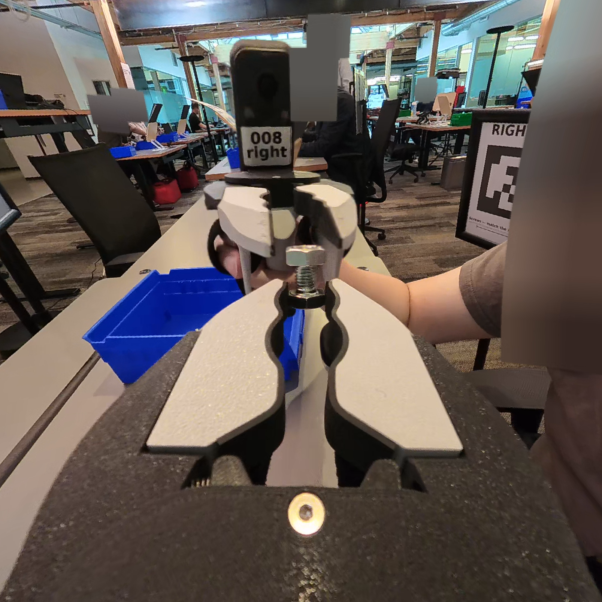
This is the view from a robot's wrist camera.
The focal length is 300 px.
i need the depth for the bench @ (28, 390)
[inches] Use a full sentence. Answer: The range from the camera to the bench @ (28, 390) is 19.4 inches.
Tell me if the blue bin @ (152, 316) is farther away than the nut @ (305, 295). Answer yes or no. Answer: Yes
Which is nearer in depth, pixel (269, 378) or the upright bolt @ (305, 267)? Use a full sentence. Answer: Of pixel (269, 378) and the upright bolt @ (305, 267), the shallower in depth is pixel (269, 378).
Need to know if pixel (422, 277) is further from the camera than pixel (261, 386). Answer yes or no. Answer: Yes
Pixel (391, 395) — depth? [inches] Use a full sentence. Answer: From the lens, pixel (391, 395) is about 2.9 inches away.
